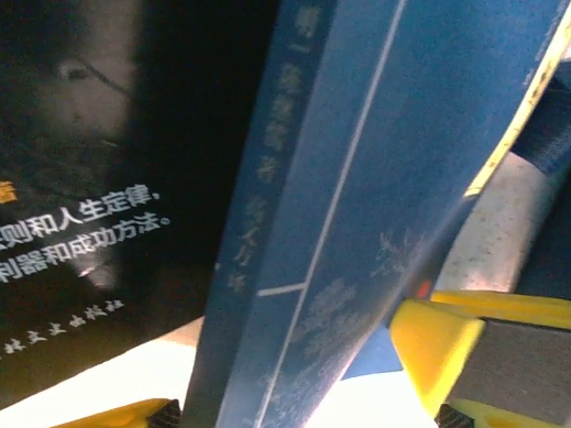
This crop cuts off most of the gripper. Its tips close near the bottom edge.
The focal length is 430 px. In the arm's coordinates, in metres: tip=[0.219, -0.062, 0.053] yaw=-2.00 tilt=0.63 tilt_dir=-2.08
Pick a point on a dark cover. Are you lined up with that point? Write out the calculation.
Dark cover: at (48, 164)
Spot straight below the gripper: (234, 336)
Offset right in the picture ≈ -0.032 m
Offset up in the picture ≈ 0.055 m
Picture right, in the arm's axes = (cos(yaw), sin(yaw)) = (cos(-2.00), sin(-2.00)) = (-0.416, -0.909)
Picture up, in the arm's axes = (-sin(yaw), cos(yaw)) = (0.909, -0.416)
Move = offset right × picture right + offset up × picture up = -0.032 × (-0.416, -0.909) + 0.055 × (0.909, -0.416) = (0.063, 0.006) m
Target = tip + move = (0.219, -0.062) + (0.063, 0.006) = (0.282, -0.056) m
Length of the move = √(0.063² + 0.006²) = 0.063 m
Lined up (within 0.02 m)? 0.063 ≥ 0.02, so no
